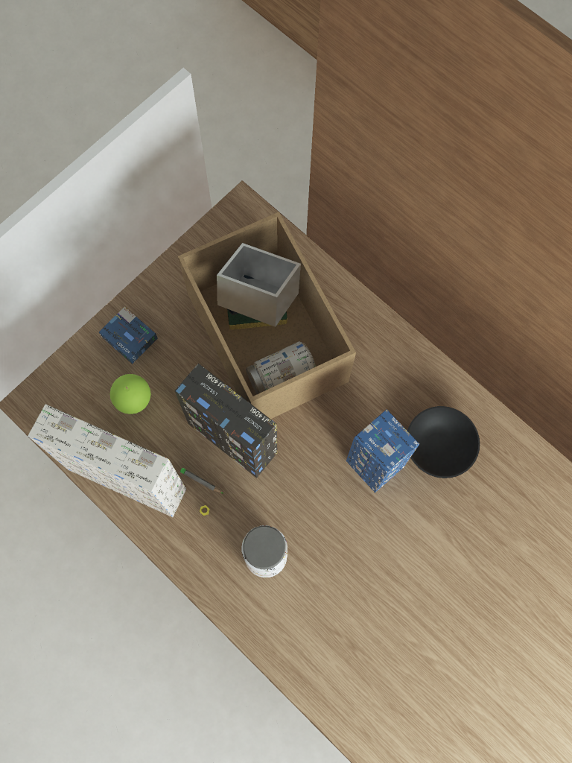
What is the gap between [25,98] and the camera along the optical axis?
2.858 metres

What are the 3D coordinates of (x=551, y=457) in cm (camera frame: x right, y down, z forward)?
(49.3, 14.2, 158.6)

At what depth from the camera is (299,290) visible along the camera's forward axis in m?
1.640

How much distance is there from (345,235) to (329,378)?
74.0cm

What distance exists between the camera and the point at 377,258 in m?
2.137

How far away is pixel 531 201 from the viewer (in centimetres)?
148.9

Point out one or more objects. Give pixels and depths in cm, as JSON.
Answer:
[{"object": "box", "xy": [228, 420], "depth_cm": 138.0}]

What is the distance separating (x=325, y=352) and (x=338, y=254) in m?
0.719

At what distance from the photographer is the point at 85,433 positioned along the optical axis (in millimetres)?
1323

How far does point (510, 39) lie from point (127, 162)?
2.440 feet

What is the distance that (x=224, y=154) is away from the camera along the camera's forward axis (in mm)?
2799

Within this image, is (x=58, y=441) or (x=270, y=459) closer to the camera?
(x=58, y=441)

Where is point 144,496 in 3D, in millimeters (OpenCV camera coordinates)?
(-233, 190, 1411)

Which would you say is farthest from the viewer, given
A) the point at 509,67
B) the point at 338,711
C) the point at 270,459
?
the point at 270,459

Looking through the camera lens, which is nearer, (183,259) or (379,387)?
(183,259)

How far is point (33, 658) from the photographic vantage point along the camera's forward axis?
2330 millimetres

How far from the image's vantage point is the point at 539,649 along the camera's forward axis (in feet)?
4.872

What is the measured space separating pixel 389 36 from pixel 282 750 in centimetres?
177.2
